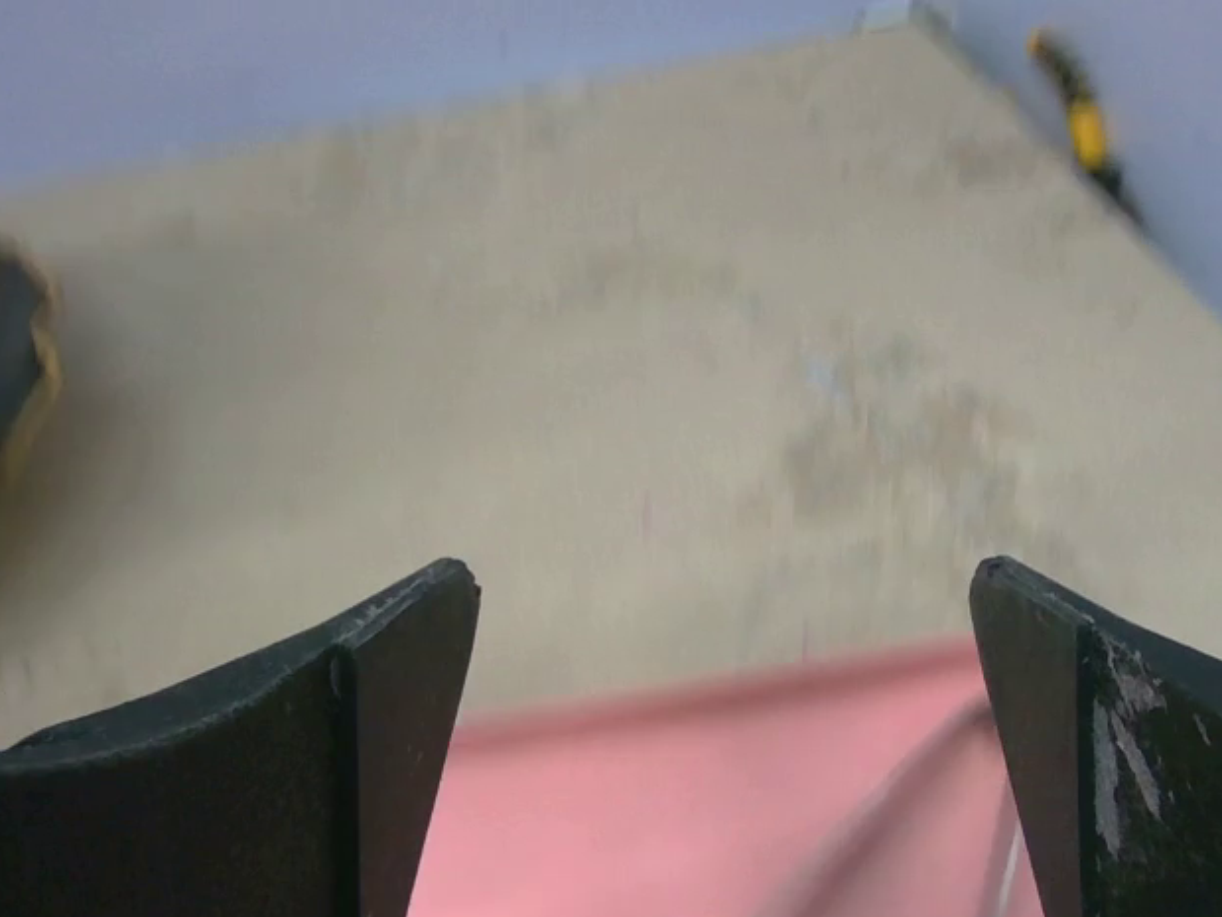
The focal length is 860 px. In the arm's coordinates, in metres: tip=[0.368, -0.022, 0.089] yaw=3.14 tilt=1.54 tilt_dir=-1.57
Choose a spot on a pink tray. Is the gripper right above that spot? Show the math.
Pink tray: pixel (708, 811)
Where the gripper would land: (740, 756)
Offset right in the image ≈ -0.008 m
Offset up in the image ≈ -0.014 m
Image right, in the arm's axes = (cos(yaw), sin(yaw)) = (cos(3.14), sin(3.14)) = (-1.000, 0.002)
Image up, in the arm's axes = (-sin(yaw), cos(yaw)) = (-0.002, -1.000)
Move = offset right * image right + offset up * image up = -0.008 * (-1.000, 0.002) + (-0.014) * (-0.002, -1.000) = (0.008, 0.014) m
New position = tip + move = (0.368, -0.022) + (0.008, 0.014) = (0.376, -0.008) m
Distance to move = sqrt(0.008^2 + 0.014^2) = 0.016 m
Lined up (within 0.02 m)? 0.016 < 0.02, so yes
